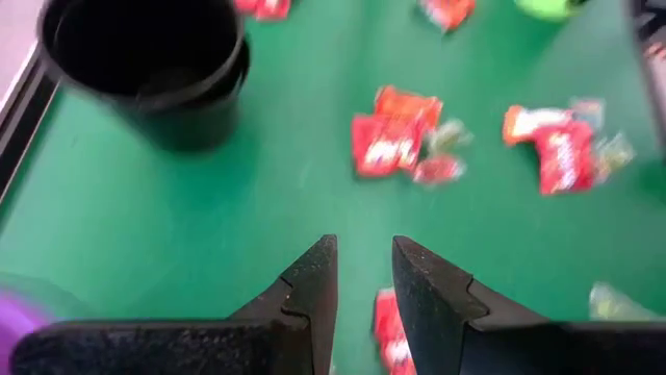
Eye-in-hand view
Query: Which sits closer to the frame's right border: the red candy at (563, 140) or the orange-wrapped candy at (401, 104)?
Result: the red candy
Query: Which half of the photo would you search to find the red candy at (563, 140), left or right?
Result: right
